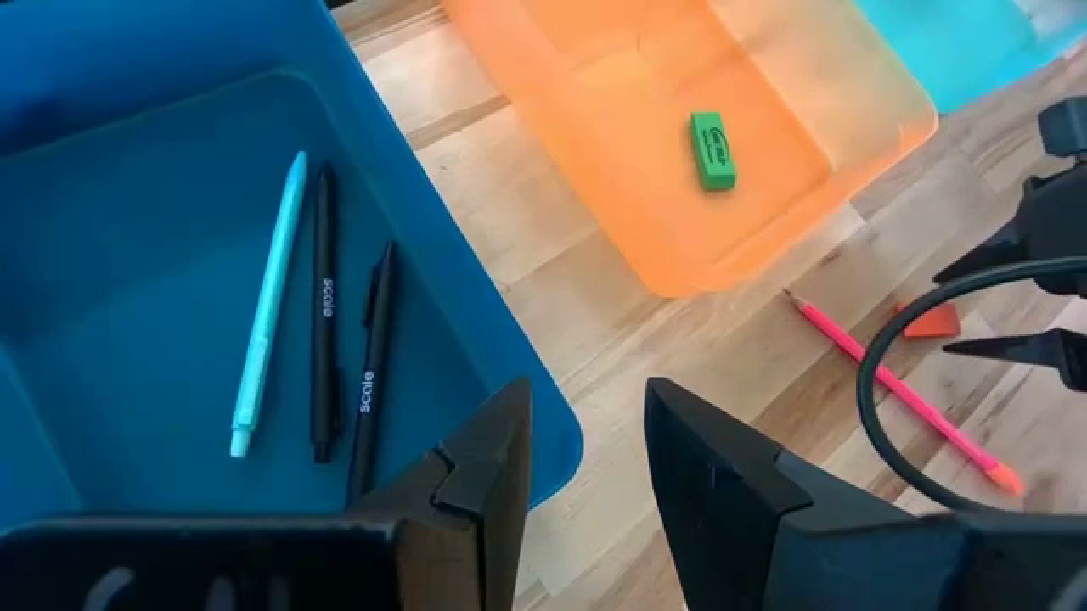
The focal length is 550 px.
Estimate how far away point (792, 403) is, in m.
0.310
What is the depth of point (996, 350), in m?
0.339
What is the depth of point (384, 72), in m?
0.302
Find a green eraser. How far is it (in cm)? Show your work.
Location: (714, 151)
Opposite edges: (700, 112), (722, 190)
Apparent size = sqrt((722 - 700)^2 + (190 - 112)^2) = 81 px
True size: about 5.1 cm
Depth = focal length * true size / apparent size = 550 * 5.1 / 81 = 34.6 cm
